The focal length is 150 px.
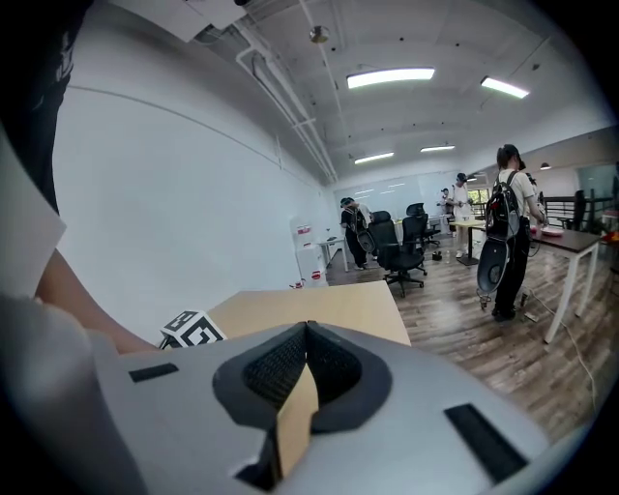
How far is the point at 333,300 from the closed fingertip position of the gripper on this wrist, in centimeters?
60.3

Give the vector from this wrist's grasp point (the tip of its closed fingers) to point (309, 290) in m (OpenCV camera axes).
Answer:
(0.006, 0.198, 0.739)

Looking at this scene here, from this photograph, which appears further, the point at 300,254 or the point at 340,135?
the point at 340,135

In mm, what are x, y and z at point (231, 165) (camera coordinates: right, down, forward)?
(-672, -708, 1066)

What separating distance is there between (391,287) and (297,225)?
5.464 feet

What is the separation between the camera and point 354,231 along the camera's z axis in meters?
2.727

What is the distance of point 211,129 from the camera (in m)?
0.840

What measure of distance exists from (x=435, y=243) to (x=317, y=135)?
3774mm

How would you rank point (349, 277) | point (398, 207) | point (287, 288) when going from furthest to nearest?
point (398, 207) > point (349, 277) > point (287, 288)

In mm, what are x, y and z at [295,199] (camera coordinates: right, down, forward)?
(-238, -794, 2305)

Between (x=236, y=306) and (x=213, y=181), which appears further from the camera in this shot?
(x=213, y=181)

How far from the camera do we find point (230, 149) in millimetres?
1054

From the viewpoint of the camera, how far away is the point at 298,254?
2029mm

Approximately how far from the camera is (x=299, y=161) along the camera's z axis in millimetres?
2767

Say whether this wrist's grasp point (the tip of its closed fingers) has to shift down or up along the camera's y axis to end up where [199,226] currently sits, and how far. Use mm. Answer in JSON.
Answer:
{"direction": "up", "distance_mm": 188}

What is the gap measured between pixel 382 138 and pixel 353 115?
64.24 inches

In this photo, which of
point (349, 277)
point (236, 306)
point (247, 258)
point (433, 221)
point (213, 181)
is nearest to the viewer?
point (236, 306)

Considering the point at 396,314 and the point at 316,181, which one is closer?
the point at 396,314

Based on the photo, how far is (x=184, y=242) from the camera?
679 mm

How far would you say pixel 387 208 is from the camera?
451.0 centimetres

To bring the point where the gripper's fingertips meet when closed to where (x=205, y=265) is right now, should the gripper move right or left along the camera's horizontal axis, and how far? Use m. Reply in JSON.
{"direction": "left", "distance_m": 0.647}

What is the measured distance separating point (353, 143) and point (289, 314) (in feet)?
17.455

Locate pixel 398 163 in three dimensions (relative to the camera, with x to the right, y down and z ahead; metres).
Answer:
(2.998, -2.851, 4.077)

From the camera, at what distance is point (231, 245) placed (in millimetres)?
1025

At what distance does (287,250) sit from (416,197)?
16.075 ft

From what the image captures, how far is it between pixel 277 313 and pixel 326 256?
114.38 inches

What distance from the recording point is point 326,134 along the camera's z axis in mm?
3413
